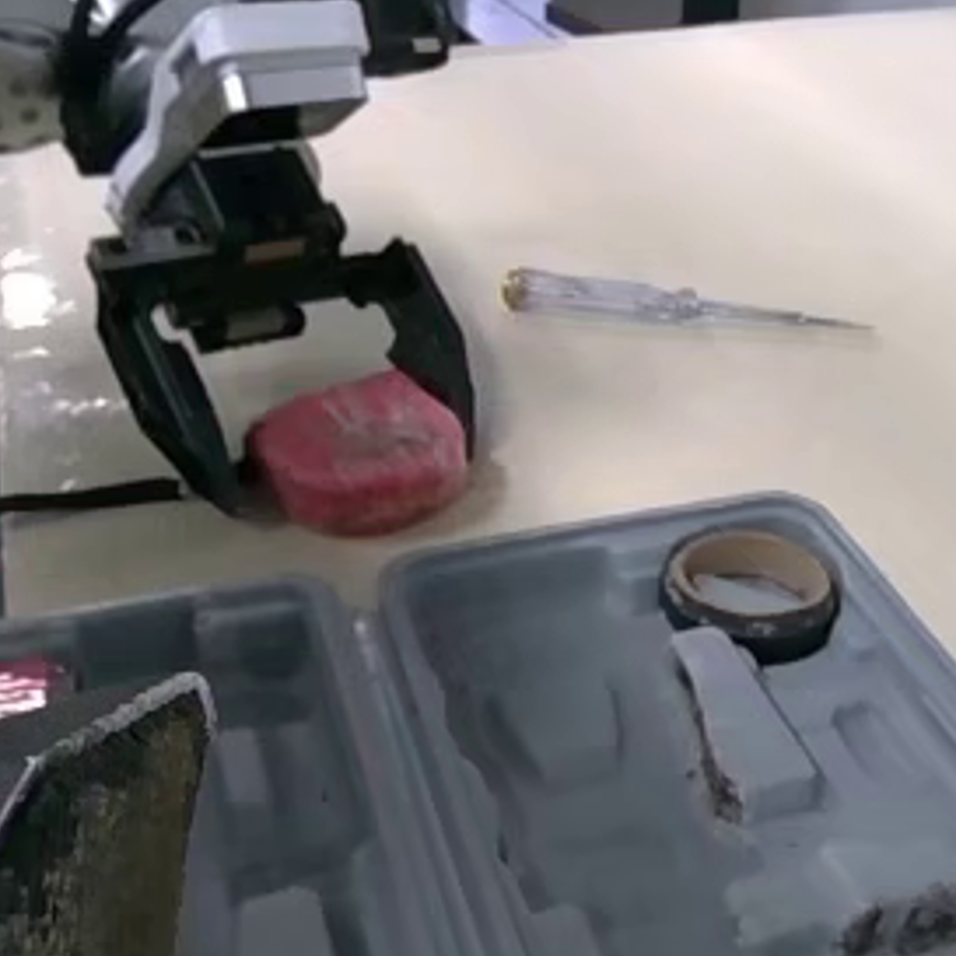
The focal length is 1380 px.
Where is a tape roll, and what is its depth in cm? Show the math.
Location: (751, 583)
Opposite edges: (670, 554), (830, 624)
Size in the image = sqrt((830 - 670)^2 + (624 - 554)^2) = 175 px
Real size: about 4.3 cm
Depth = focal length * real size / size in the image = 1380 * 4.3 / 175 = 33.9 cm
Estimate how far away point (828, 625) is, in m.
0.324
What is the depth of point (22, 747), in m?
0.077
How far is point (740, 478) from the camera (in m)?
0.393
